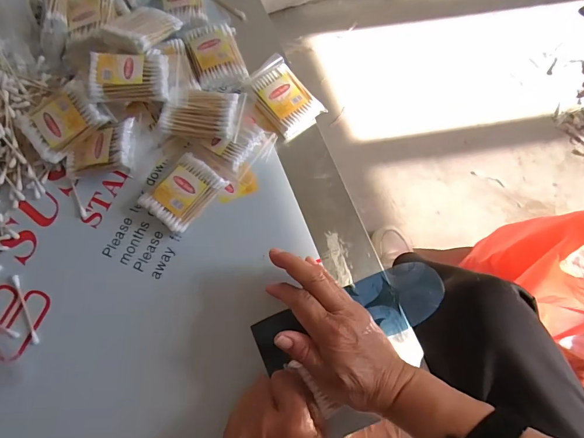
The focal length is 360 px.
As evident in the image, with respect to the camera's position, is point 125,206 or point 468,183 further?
point 468,183

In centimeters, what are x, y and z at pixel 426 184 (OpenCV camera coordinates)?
(33.2, -8.4, 89.6)

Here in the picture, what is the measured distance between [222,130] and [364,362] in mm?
257

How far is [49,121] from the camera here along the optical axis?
14.42 inches

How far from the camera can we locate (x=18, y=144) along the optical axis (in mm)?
374

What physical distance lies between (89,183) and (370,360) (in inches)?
13.21

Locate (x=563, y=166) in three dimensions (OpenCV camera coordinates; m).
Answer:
(0.673, -0.131, 0.899)

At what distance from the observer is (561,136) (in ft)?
3.00

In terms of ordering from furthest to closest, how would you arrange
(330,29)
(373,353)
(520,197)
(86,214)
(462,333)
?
(330,29)
(520,197)
(86,214)
(462,333)
(373,353)

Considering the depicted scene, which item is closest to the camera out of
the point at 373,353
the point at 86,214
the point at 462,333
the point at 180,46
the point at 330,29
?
the point at 373,353

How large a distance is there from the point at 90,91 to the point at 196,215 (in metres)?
0.16

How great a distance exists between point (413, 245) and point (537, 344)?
0.53m

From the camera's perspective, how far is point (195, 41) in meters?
0.42

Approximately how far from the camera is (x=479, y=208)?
86.9 centimetres

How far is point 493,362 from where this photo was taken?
0.32m

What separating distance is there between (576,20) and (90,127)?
1.26 meters

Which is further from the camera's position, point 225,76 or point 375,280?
point 225,76

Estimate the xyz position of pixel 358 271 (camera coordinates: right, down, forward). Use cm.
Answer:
(6.9, 5.5, 37.6)

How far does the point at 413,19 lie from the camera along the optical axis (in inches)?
40.05

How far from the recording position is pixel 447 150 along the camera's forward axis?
35.63 inches

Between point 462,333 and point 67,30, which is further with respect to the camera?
point 67,30

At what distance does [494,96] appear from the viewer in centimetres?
93.1

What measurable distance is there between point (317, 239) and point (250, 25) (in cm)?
28.7
